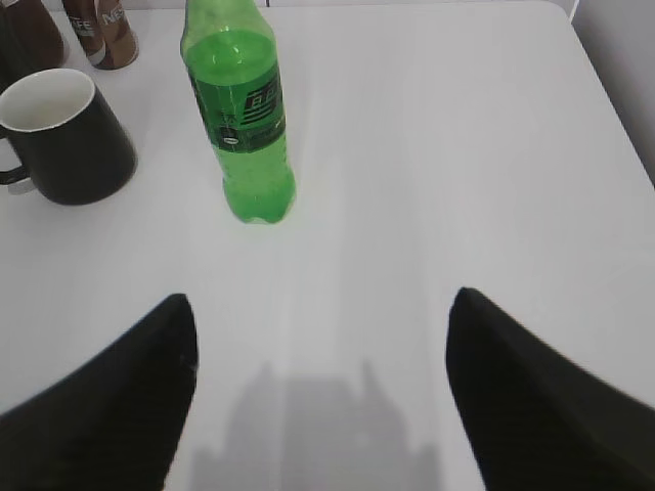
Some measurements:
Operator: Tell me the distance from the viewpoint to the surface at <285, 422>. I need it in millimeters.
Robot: Approximately 330 millimeters.
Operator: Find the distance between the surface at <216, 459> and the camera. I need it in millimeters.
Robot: Approximately 319 millimeters.
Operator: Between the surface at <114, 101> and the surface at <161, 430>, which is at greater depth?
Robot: The surface at <114, 101>.
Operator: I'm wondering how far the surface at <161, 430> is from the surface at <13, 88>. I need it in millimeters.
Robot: Approximately 431 millimeters.
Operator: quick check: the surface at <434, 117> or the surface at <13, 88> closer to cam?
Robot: The surface at <13, 88>.
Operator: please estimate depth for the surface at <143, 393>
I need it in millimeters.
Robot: Approximately 90 millimeters.
